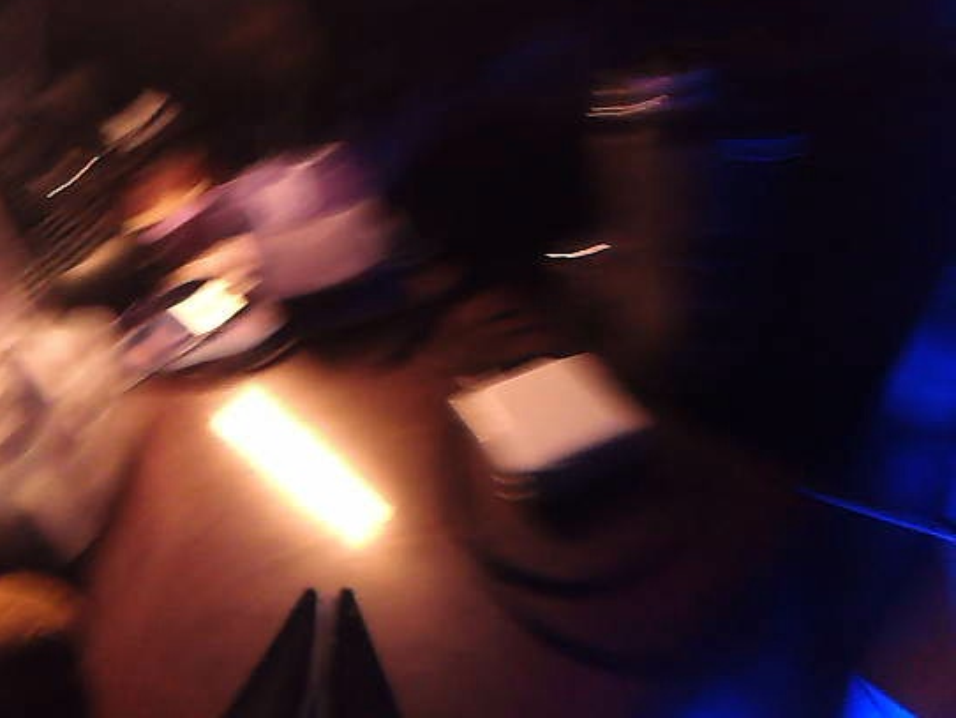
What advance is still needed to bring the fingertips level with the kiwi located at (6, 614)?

19.3 centimeters

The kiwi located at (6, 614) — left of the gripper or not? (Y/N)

Y

